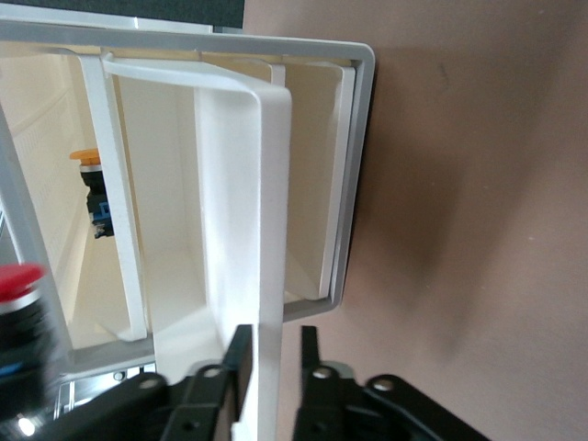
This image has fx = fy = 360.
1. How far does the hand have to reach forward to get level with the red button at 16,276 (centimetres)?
9.7
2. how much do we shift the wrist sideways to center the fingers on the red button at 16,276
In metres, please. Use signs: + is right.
-0.196
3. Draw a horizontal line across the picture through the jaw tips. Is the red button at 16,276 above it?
yes
